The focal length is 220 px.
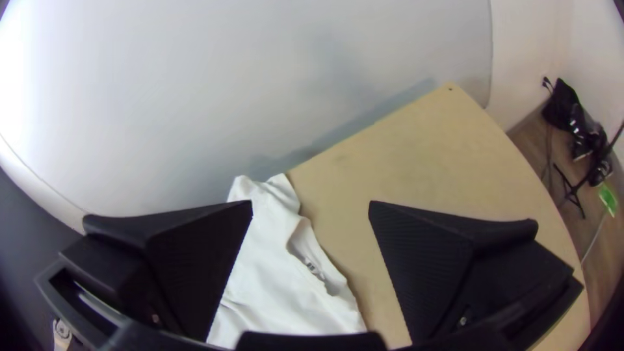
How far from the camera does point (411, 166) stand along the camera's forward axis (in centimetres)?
37.1

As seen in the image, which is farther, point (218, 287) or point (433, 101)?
point (433, 101)

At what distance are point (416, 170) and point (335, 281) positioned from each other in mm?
235

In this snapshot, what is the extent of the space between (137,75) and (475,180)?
2.282ft

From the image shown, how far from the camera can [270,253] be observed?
1.346 feet

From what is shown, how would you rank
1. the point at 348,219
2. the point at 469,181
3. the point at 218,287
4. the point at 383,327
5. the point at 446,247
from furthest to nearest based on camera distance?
the point at 348,219 > the point at 469,181 > the point at 383,327 > the point at 218,287 > the point at 446,247

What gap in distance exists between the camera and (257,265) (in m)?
0.408

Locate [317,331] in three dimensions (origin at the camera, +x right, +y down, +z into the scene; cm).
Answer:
(0.8, 30.4, 28.0)

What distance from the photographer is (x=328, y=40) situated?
431 millimetres

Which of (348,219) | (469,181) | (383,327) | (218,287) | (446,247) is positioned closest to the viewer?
(446,247)

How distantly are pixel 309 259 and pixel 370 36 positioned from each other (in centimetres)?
47.0

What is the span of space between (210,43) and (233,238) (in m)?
0.418

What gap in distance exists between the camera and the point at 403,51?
1.563ft

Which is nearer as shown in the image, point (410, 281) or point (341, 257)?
point (410, 281)

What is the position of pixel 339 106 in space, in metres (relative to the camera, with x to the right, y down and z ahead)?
(0.069, -0.110, 0.566)

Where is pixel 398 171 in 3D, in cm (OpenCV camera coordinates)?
(15.3, 4.1, 37.9)

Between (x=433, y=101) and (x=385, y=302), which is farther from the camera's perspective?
(x=433, y=101)

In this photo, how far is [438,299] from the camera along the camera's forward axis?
0.051 metres

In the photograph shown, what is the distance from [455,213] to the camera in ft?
0.944

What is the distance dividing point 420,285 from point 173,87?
21.01 inches

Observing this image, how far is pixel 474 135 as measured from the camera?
330 millimetres

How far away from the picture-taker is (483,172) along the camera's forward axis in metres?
0.291

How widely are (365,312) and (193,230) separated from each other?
33.1 cm
